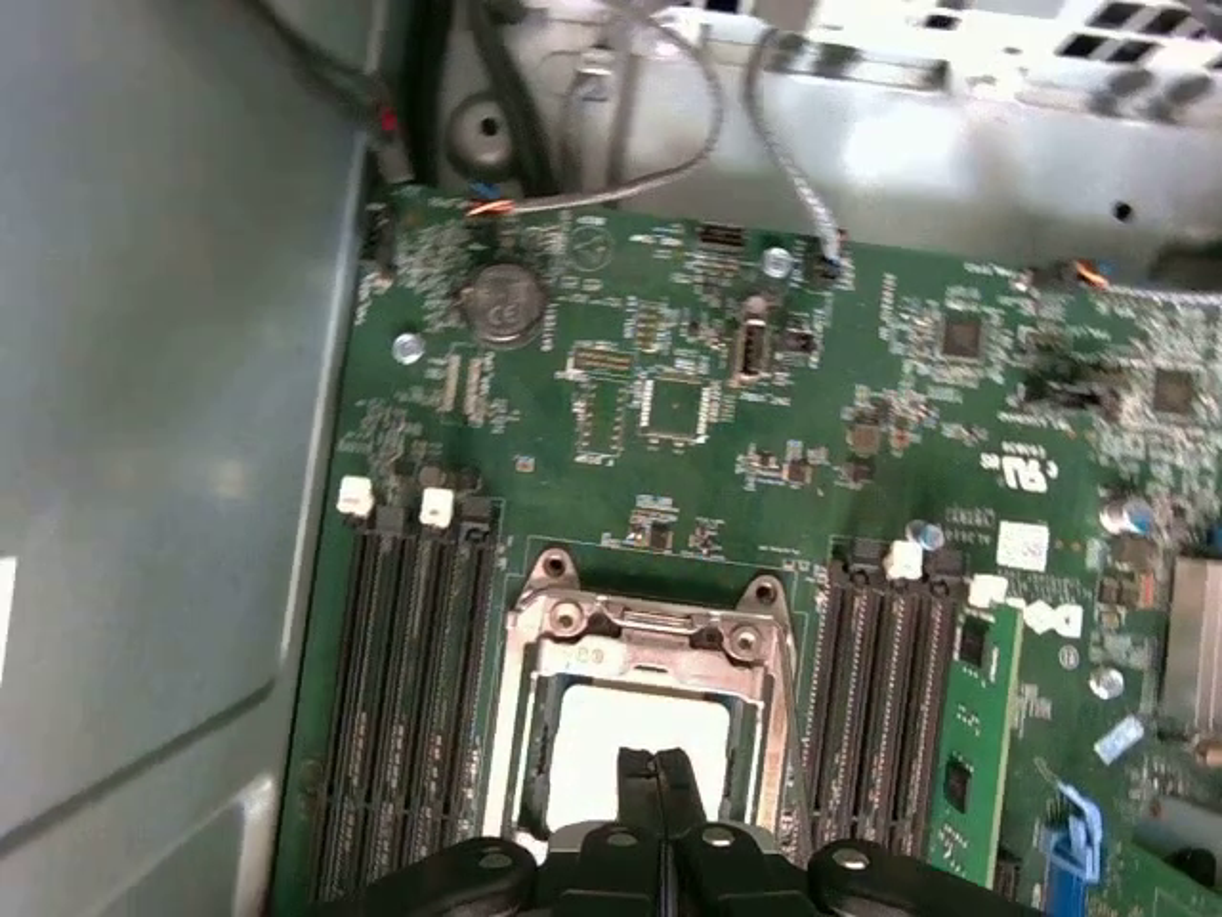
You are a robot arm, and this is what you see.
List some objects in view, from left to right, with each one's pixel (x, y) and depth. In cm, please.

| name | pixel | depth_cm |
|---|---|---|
| black RAM slot | [377, 560] | 19.7 |
| black RAM slot | [405, 640] | 19.6 |
| black RAM slot | [428, 598] | 19.5 |
| black RAM slot | [442, 709] | 19.6 |
| black RAM slot | [476, 610] | 19.4 |
| gray cable | [650, 182] | 18.2 |
| gray cable | [823, 220] | 15.2 |
| black RAM slot | [827, 650] | 19.6 |
| black RAM slot | [852, 677] | 19.4 |
| black RAM slot | [896, 646] | 19.3 |
| black RAM slot | [938, 610] | 19.3 |
| green motherboard | [972, 491] | 20.0 |
| blue plastic clip | [1074, 849] | 18.6 |
| gray cable | [1163, 297] | 20.1 |

